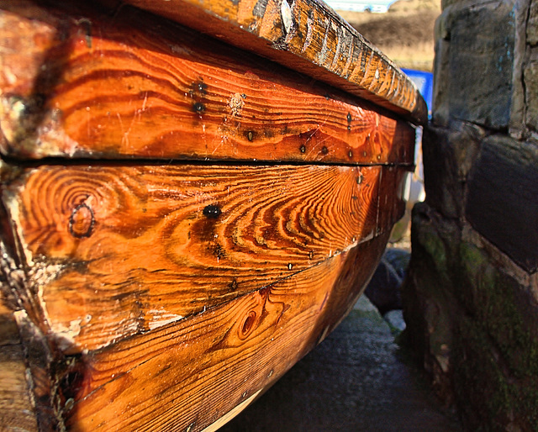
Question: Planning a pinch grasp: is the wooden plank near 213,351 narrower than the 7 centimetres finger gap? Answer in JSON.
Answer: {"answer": false}

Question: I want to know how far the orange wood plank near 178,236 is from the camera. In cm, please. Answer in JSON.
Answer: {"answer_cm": 76.0}

